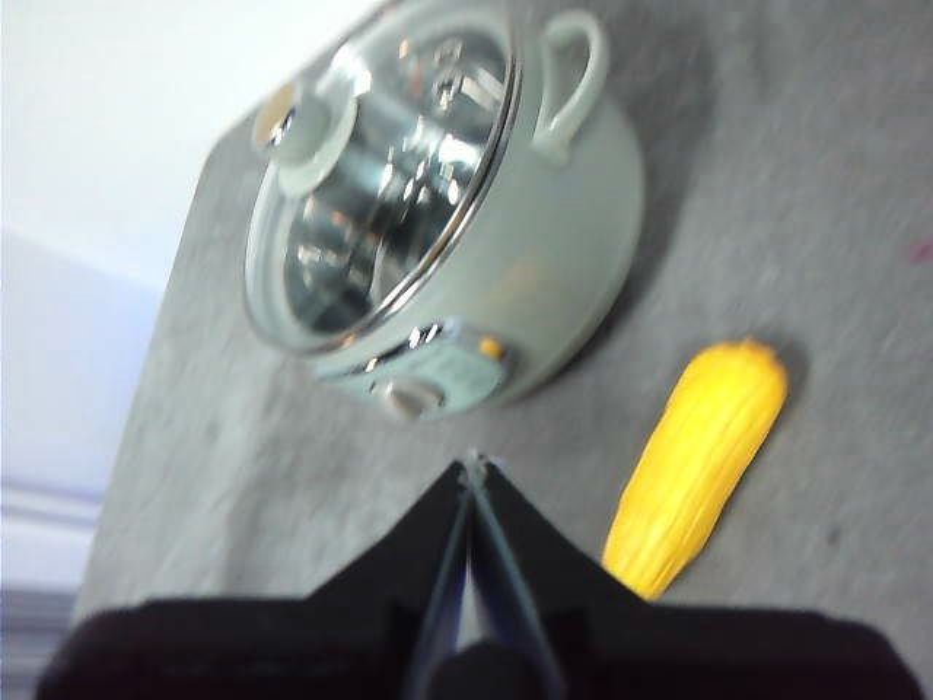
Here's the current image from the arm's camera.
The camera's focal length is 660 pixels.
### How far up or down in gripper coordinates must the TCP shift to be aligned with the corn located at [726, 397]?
Down: 2.3 inches.

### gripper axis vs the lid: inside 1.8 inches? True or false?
False.

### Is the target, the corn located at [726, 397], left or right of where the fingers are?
Right.

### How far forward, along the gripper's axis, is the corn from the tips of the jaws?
6.2 inches.

